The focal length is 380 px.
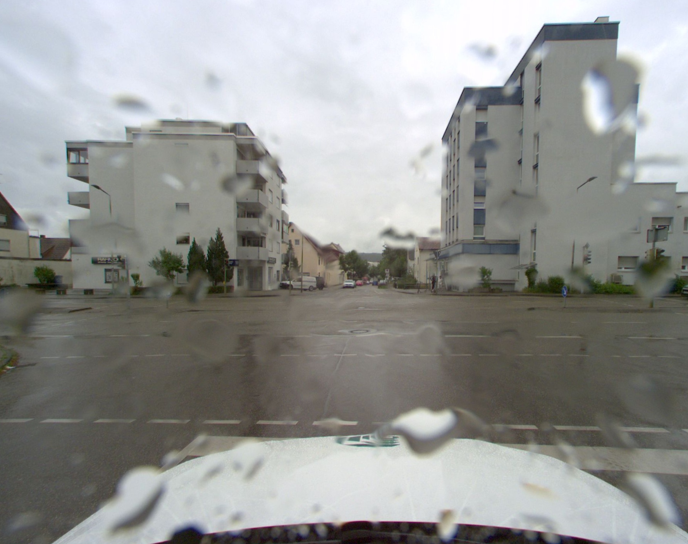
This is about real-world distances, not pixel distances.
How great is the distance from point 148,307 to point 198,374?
55.9 ft

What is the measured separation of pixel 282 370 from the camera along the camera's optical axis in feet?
24.9

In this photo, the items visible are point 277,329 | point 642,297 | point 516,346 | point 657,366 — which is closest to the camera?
point 657,366

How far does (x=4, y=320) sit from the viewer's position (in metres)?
22.2

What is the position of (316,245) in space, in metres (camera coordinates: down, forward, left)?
(-4.73, 70.14, 4.87)

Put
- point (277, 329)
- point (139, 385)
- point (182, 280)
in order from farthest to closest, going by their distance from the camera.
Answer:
point (182, 280) > point (277, 329) > point (139, 385)

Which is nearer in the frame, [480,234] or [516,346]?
[516,346]

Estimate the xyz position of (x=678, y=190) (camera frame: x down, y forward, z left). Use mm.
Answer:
(-6632, 30290, -27921)

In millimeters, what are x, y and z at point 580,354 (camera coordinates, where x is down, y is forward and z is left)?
(1976, 8670, -5700)

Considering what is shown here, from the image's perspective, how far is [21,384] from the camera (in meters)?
6.95

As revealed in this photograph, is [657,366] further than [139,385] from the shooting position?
Yes

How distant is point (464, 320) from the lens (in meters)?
15.9

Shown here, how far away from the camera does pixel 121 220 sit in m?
39.4

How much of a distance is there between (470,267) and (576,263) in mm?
9283

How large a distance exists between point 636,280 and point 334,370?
34.1m

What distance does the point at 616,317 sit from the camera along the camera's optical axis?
1612cm

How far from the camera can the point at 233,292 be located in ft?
119

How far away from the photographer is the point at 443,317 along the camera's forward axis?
16.8 m

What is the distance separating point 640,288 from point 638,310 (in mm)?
12669

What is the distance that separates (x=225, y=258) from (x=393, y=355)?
1133 inches

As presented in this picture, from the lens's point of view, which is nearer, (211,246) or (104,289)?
(211,246)

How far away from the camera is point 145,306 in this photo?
834 inches

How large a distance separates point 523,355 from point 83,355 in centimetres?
1132
